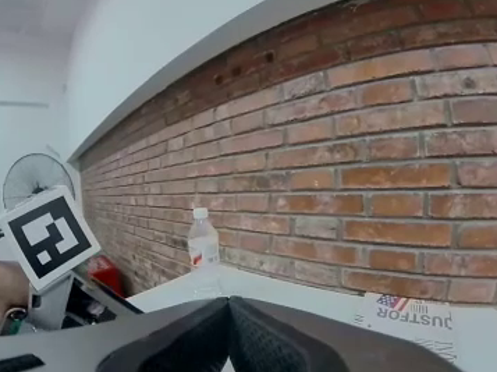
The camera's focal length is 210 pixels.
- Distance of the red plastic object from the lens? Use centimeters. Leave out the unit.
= 121.1
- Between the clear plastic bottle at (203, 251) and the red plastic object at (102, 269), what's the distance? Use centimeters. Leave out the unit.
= 114.7
